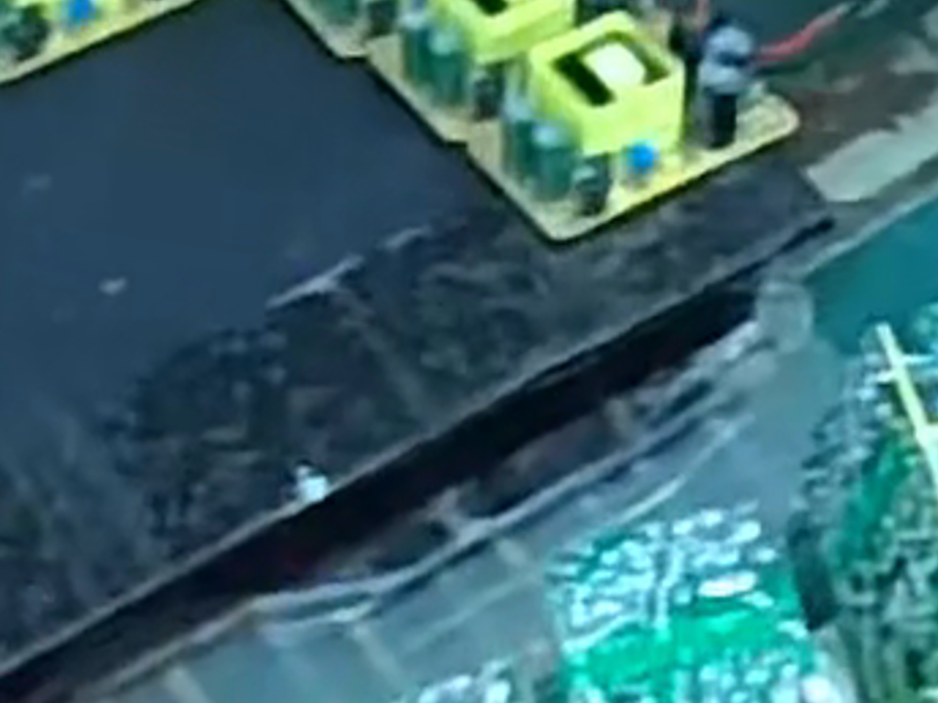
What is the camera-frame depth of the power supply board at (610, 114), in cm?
44.6
